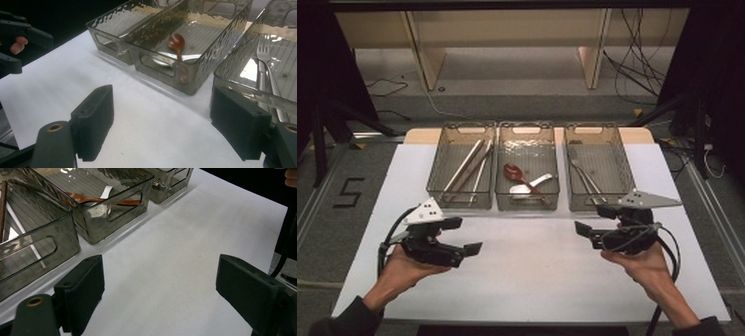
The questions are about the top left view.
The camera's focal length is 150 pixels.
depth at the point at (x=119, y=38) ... 315 millimeters
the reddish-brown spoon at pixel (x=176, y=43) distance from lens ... 362 millimeters
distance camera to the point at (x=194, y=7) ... 433 millimeters
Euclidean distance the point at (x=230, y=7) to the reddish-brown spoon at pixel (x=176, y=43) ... 167 millimeters
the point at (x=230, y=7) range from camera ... 377 millimeters
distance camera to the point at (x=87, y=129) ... 63 millimeters
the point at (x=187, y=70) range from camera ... 234 millimeters
